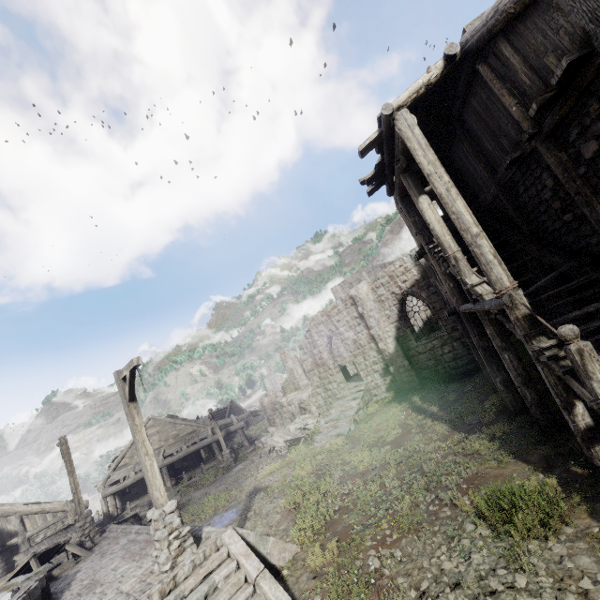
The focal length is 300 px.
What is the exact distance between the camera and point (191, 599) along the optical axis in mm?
5953

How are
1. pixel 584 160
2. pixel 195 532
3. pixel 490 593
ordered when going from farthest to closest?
pixel 195 532
pixel 584 160
pixel 490 593

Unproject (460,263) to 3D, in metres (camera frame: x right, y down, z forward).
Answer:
(4.73, -1.06, 8.82)

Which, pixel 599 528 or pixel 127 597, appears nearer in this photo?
pixel 599 528

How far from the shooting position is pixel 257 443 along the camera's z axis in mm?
26688

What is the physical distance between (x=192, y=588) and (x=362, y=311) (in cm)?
1619

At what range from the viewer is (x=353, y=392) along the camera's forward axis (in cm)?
2088

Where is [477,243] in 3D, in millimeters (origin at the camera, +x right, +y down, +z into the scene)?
(3956, -1263, 6680)

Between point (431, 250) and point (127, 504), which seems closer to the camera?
point (431, 250)

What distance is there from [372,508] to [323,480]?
3.16m

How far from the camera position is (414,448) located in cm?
1224

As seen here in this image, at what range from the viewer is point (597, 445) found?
577cm

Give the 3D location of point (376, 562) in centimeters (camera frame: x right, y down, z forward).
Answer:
(160, 552, 630)

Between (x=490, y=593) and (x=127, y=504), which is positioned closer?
(x=490, y=593)

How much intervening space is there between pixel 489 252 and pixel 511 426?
589 centimetres

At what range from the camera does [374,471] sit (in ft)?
35.4

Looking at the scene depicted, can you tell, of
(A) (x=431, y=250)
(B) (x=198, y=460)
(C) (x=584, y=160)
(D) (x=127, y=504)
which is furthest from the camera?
(B) (x=198, y=460)

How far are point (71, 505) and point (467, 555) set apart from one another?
80.1ft

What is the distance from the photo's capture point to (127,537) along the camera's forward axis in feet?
36.6

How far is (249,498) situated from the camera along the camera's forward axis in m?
14.2

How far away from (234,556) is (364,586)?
9.56 ft

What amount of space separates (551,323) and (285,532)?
371 inches

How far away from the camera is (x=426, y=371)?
18.2 m
